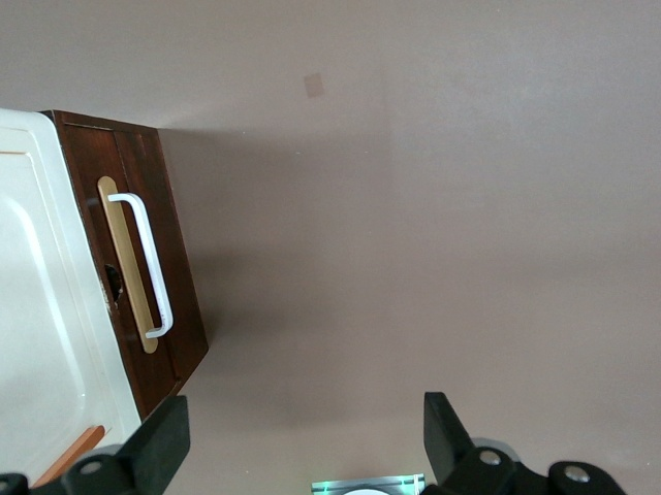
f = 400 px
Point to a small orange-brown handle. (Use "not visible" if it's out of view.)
(69, 454)
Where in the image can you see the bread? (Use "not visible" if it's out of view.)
not visible
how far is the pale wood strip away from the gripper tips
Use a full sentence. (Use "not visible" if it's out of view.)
The separation between the fingertips and the pale wood strip measures 36.0 centimetres.
